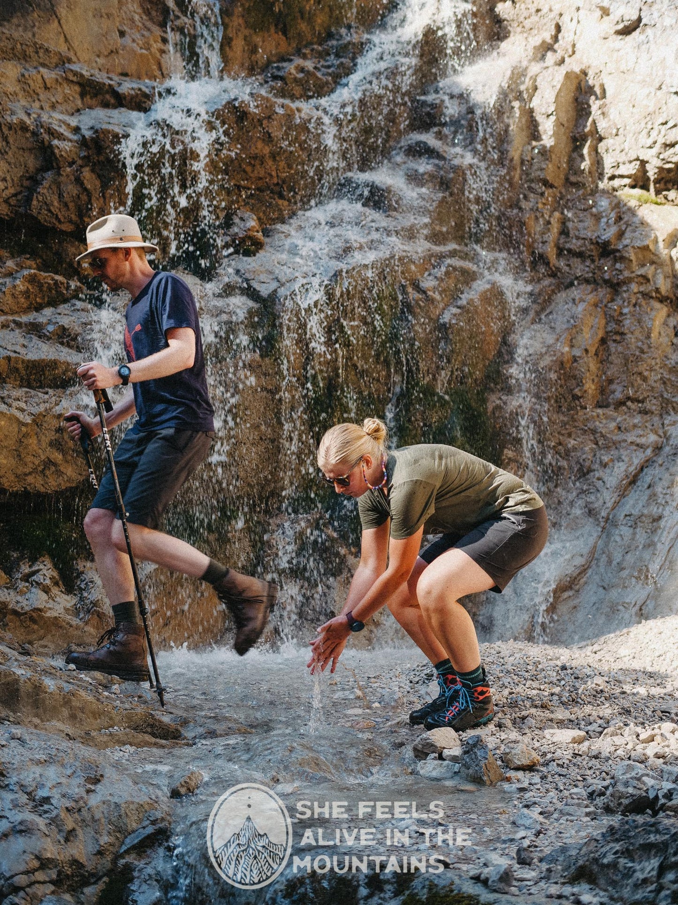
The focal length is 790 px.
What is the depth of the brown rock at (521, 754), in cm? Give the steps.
Edge pixels: (502, 757), (540, 757)
Real span: about 15.3 cm
Span in the image = 540 - 502 = 38 px
Depth = focal length * real span / span in the image = 790 * 15.3 / 38 = 318.1 cm
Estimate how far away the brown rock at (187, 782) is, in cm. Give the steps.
Edge pixels: (173, 797), (200, 771)
Real span: about 13.5 cm
Span in the image = sqrt((200 - 173)^2 + (797 - 771)^2) = 37 px
Depth = focal length * real span / span in the image = 790 * 13.5 / 37 = 288.2 cm
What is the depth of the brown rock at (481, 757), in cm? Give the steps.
Edge pixels: (478, 734), (479, 783)
Real span: about 18.9 cm
Span in the image = sqrt((479 - 478)^2 + (783 - 734)^2) = 49 px
Depth = focal length * real span / span in the image = 790 * 18.9 / 49 = 304.7 cm
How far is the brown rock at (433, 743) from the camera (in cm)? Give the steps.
Edge pixels: (412, 752), (458, 735)
Real span: about 20.7 cm
Span in the image = sqrt((458 - 412)^2 + (752 - 735)^2) = 49 px
Depth = focal length * real span / span in the image = 790 * 20.7 / 49 = 333.7 cm
